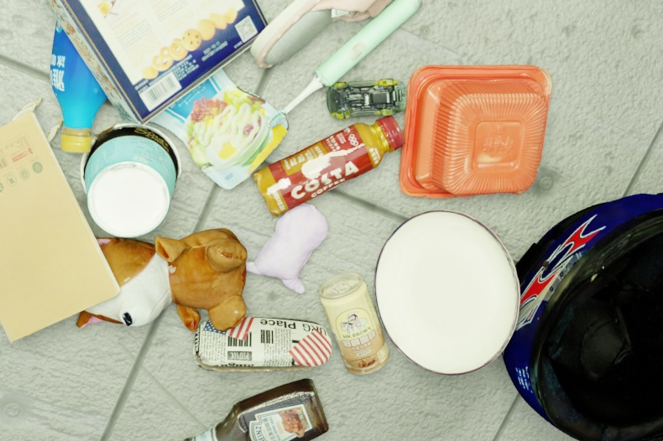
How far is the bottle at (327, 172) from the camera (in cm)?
88.4
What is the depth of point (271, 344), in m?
0.872
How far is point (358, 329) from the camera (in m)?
0.913
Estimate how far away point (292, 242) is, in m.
0.891
